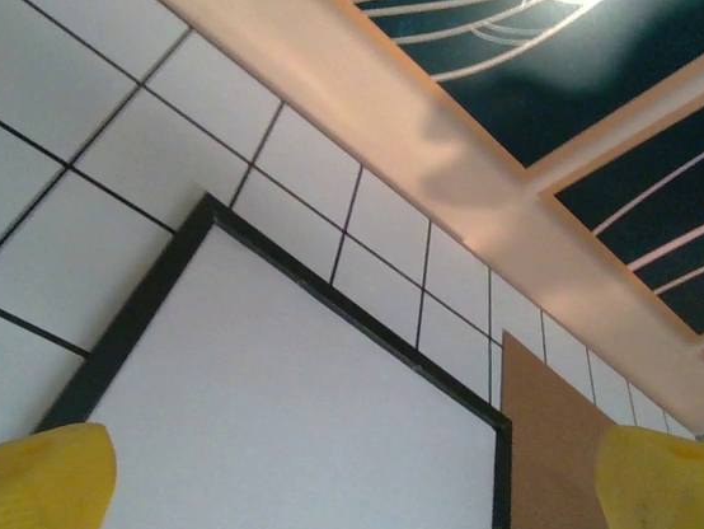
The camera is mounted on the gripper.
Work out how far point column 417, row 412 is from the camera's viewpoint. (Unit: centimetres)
Close to 40.6cm.

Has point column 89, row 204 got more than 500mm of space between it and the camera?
No

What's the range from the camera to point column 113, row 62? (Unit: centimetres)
Somewhere near 36.2cm.

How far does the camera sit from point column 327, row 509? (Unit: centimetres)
31.7cm from the camera.

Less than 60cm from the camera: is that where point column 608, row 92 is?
Yes

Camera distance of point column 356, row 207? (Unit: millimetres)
474mm, roughly.

